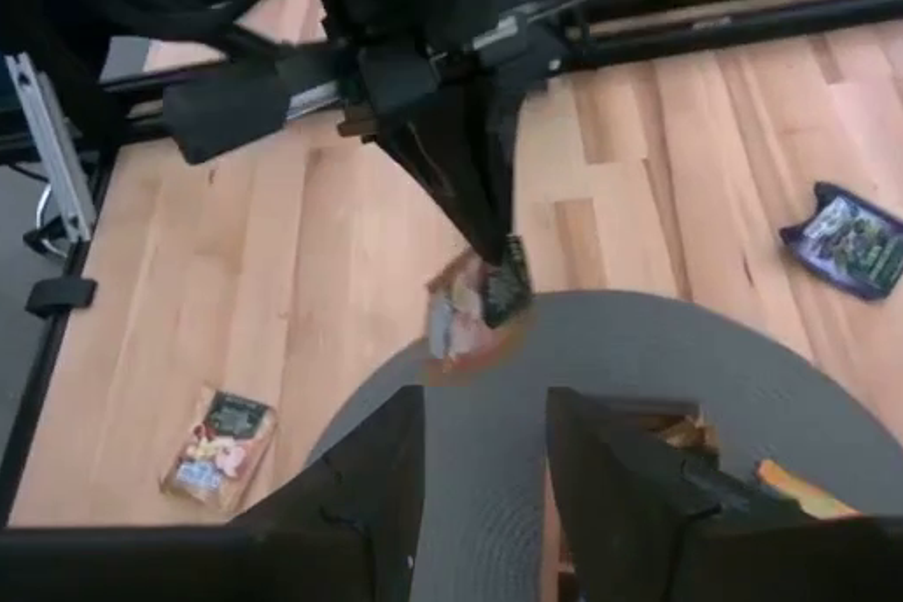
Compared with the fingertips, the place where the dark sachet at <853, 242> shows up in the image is higher.
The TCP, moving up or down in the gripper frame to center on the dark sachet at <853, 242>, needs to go 28 mm down.
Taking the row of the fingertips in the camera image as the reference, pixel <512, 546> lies below it.
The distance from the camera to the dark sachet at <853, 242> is 362 mm.
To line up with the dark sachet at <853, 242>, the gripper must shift right.
